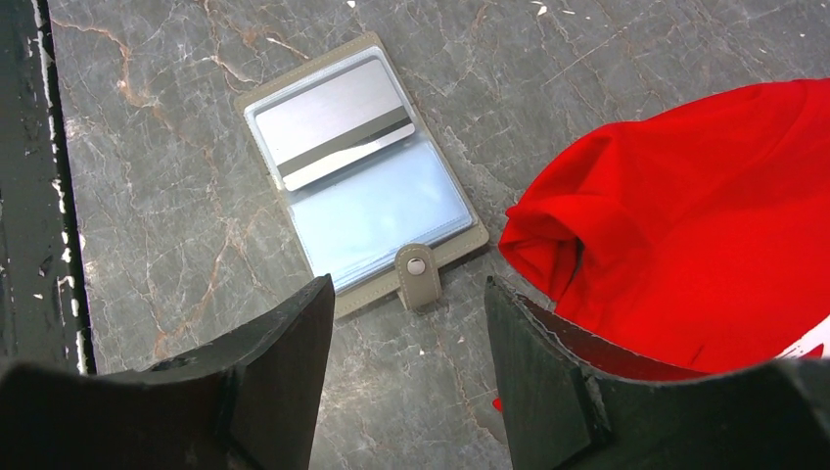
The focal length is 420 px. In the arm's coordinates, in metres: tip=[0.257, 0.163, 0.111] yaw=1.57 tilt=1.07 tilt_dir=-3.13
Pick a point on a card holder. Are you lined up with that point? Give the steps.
Card holder: at (370, 195)
Where the gripper would land if lowered straight down: (412, 295)
Offset right in the picture ≈ -0.025 m
Offset up in the picture ≈ 0.058 m
Picture right, in the arm's axes = (cos(yaw), sin(yaw)) = (cos(1.57), sin(1.57)) = (0.001, 1.000)
Picture up, in the arm's axes = (-sin(yaw), cos(yaw)) = (-1.000, 0.001)
Move = offset right × picture right + offset up × picture up = -0.025 × (0.001, 1.000) + 0.058 × (-1.000, 0.001) = (-0.058, -0.025) m
New position = tip + move = (0.257, 0.163) + (-0.058, -0.025) = (0.199, 0.138) m
Distance to move = √((-0.058)² + (-0.025)²) = 0.063 m
Lined up (within 0.02 m)? 0.063 ≥ 0.02, so no
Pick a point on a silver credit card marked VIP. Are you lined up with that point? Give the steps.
Silver credit card marked VIP: at (324, 127)
Where the gripper would land if lowered straight down: (412, 295)
Offset right in the picture ≈ -0.054 m
Offset up in the picture ≈ 0.101 m
Picture right, in the arm's axes = (cos(yaw), sin(yaw)) = (cos(1.57), sin(1.57)) = (0.001, 1.000)
Picture up, in the arm's axes = (-sin(yaw), cos(yaw)) = (-1.000, 0.001)
Move = offset right × picture right + offset up × picture up = -0.054 × (0.001, 1.000) + 0.101 × (-1.000, 0.001) = (-0.101, -0.054) m
New position = tip + move = (0.257, 0.163) + (-0.101, -0.054) = (0.156, 0.109) m
Distance to move = √((-0.101)² + (-0.054)²) = 0.115 m
Lined up (within 0.02 m)? 0.115 ≥ 0.02, so no
